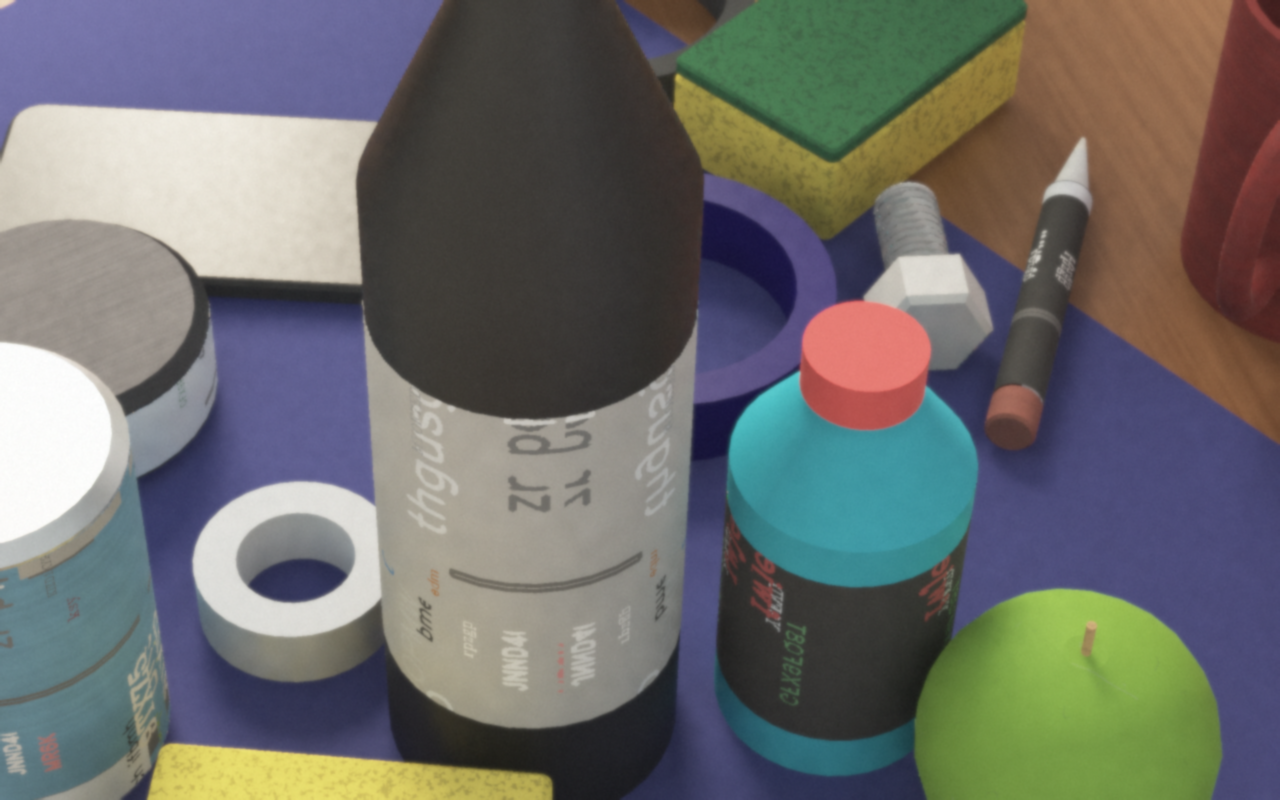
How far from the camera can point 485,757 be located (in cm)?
71.3

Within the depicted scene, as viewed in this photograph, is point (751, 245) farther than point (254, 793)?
Yes

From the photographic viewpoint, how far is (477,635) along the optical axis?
0.679 metres

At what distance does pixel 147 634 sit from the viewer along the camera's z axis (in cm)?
70.9

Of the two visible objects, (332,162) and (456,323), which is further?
(332,162)

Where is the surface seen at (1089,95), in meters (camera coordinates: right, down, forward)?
(0.147, -0.100, 0.939)

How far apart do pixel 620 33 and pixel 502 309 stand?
2.46 inches

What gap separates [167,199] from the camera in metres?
0.879

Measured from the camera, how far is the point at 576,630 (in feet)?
2.222

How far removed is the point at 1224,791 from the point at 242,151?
0.363m

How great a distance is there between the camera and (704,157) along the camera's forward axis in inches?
35.45

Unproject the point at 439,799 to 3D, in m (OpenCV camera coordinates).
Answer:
(-0.048, 0.096, 0.688)

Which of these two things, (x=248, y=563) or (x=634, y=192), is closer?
(x=634, y=192)

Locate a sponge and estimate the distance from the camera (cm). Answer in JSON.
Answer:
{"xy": [844, 94], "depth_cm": 87.4}

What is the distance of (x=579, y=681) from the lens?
2.270 ft

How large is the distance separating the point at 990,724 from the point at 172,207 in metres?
0.328

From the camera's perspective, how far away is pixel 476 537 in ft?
2.143

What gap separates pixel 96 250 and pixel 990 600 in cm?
27.4

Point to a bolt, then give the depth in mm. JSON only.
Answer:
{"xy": [927, 276], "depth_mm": 830}
